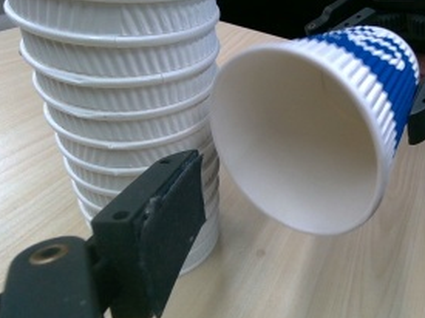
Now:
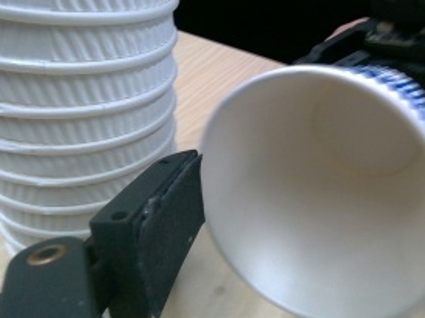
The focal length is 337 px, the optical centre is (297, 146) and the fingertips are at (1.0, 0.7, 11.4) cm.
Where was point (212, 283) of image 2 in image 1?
[254, 246]
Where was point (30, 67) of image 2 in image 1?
[103, 41]
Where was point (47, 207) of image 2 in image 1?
[115, 169]
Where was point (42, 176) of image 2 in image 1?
[111, 140]
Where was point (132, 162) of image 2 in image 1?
[184, 128]
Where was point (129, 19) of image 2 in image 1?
out of view
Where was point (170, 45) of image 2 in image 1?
[214, 20]
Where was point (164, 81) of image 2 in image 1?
[210, 53]
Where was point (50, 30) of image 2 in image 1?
[119, 7]
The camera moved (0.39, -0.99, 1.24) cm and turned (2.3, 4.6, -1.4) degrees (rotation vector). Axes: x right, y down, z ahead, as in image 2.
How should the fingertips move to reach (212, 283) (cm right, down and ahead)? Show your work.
In image 1: (254, 246)
Lens distortion: small
Without the rotation = (254, 246) rotated by (-2.3, -4.6, 1.4) degrees = (223, 261)
Disparity in y = 261 − 283 = -22 px
Pixels from centre = 261 − 146 = 115 px
Depth = (focal length × move down − pixels from centre × move ahead) / disparity = (337 × (-0.99) − 115 × 1.24) / (-22) = (-333.63 − 142.6) / (-22) = -476.23 / (-22) = 21.6 cm
Right of the camera = (x − centre x) × depth / focal length = (212 − 297) × 21.6 / 337 = -5.4 cm
Down from the camera = (y − centre y) × depth / focal length = (283 − 146) × 21.6 / 337 = 8.8 cm
From the fingertips = (right, down, depth) − fingertips = (-5.4, 8.8, 21.6) − (1.0, 0.7, 11.4) = (-6.4, 8.1, 10.2) cm
Between the fingers? no
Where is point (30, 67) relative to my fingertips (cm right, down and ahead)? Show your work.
In image 1: (103, 41)
Lens distortion: small
Without the rotation = (103, 41) rotated by (-2.3, -4.6, 1.4) degrees = (70, 46)
Disparity in x = 70 − 30 = 40 px
Pixels from centre = 70 − 297 = -227 px
Depth = (focal length × move right − pixels from centre × move ahead) / disparity = (337 × 0.39 − (-227) × 1.24) / 40 = (131.43 − (-281.48)) / 40 = 412.91 / 40 = 10.3 cm
Right of the camera ≈ -8.3 cm
Down from the camera ≈ -2.5 cm
From the fingertips = (right, down, depth) − fingertips = (-8.3, -2.5, 10.3) − (1.0, 0.7, 11.4) = (-9.3, -3.2, -1.1) cm
Between the fingers? no
